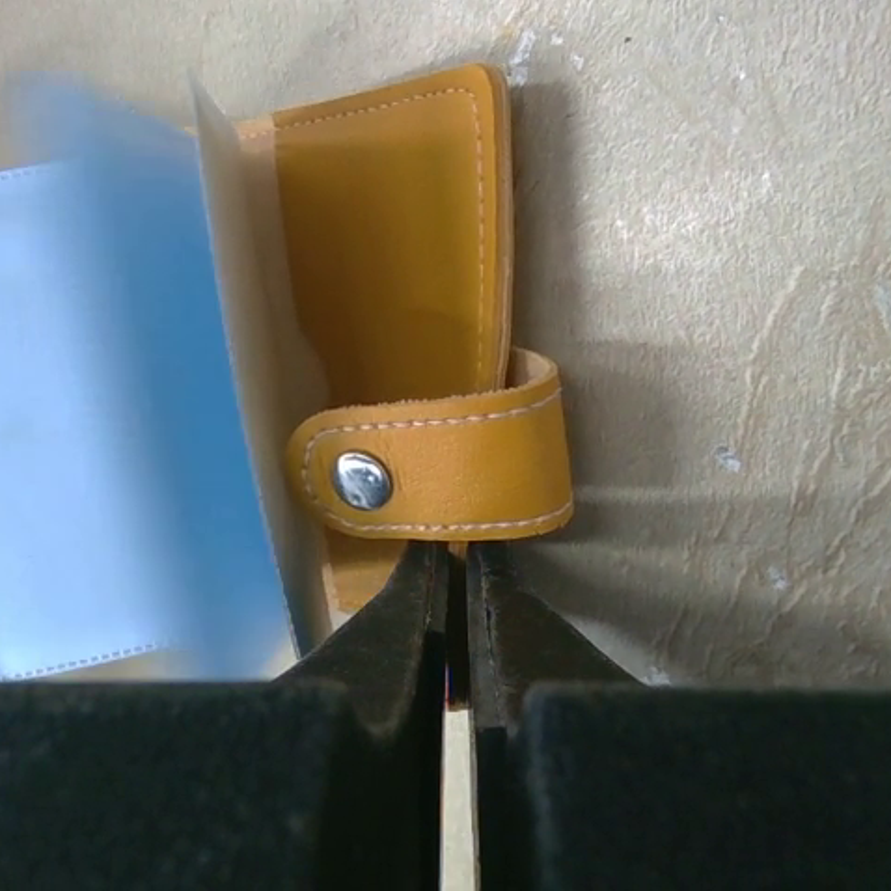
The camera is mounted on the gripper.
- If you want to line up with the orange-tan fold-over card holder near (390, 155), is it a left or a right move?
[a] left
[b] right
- [a] left
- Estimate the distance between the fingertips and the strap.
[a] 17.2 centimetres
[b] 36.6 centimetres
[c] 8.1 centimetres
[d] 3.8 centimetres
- [d] 3.8 centimetres
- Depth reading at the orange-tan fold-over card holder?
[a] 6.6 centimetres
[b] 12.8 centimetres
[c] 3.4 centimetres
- [b] 12.8 centimetres
